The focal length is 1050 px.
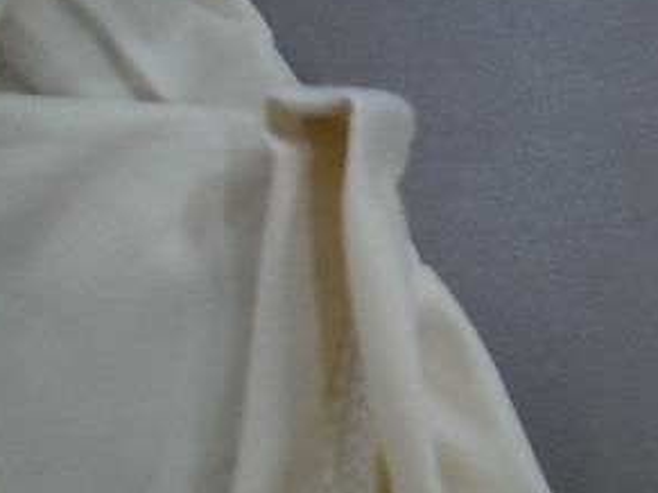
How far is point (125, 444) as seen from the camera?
0.152 metres

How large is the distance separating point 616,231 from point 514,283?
0.023 m

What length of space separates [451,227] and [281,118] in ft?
0.120

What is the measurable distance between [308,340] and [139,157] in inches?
1.48

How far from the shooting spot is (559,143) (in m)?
0.189

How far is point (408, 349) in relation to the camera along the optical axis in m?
0.148

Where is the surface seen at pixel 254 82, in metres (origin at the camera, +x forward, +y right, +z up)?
(0.177, -0.012, 0.027)

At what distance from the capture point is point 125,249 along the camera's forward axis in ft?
0.518

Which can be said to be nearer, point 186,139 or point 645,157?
point 186,139

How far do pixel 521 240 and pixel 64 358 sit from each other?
3.09 inches

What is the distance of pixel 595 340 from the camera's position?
0.178m

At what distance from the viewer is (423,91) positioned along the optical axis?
187mm

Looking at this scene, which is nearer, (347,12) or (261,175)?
(261,175)

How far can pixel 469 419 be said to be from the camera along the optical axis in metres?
0.158

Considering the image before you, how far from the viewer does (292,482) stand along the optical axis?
0.491ft

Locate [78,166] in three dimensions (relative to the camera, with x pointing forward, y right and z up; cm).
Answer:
(16.0, -3.7, 1.2)

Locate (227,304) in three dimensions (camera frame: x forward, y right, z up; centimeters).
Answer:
(15.9, -1.5, -0.9)

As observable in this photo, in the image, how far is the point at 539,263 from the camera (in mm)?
181

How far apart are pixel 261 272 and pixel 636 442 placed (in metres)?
0.071

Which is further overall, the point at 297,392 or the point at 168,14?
the point at 168,14

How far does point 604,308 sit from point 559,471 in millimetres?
31
